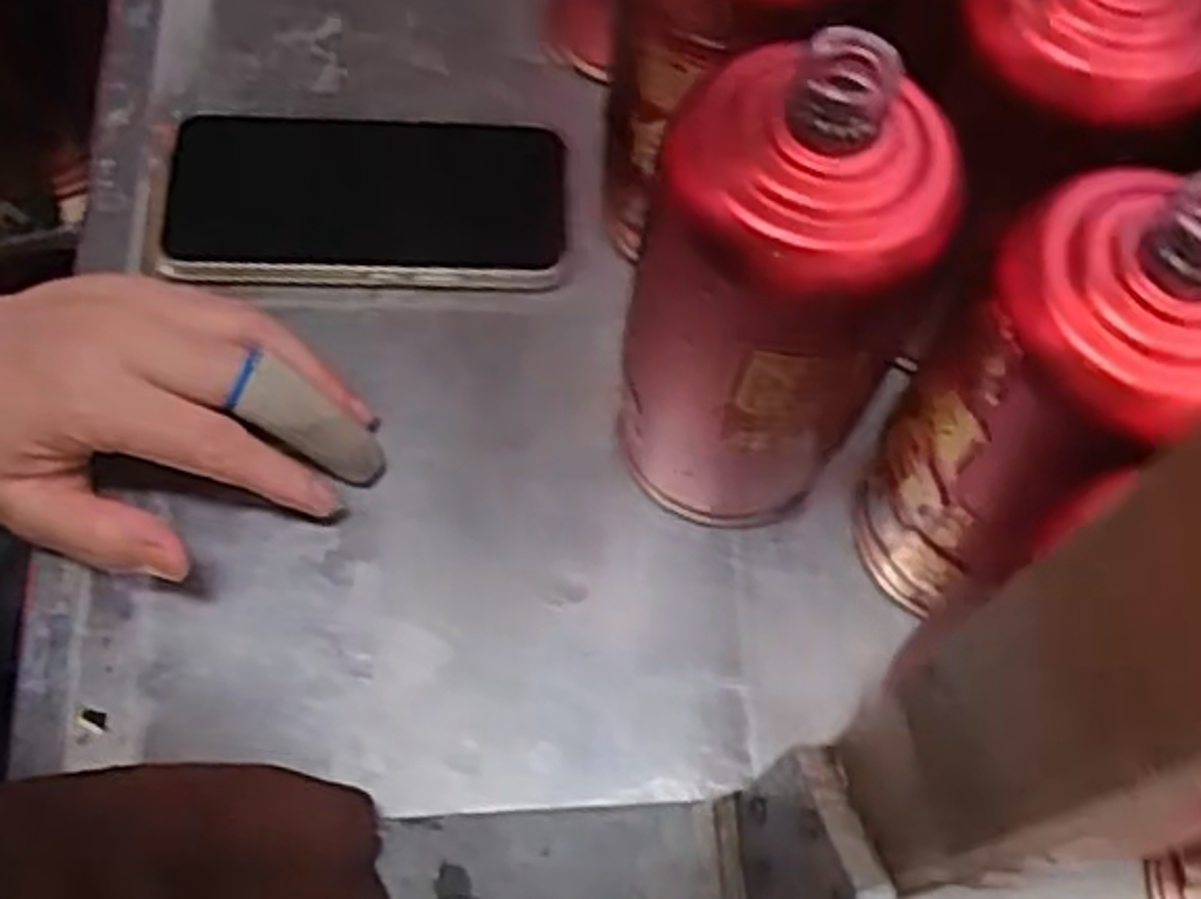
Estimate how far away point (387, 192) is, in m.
0.488
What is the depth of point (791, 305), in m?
0.344
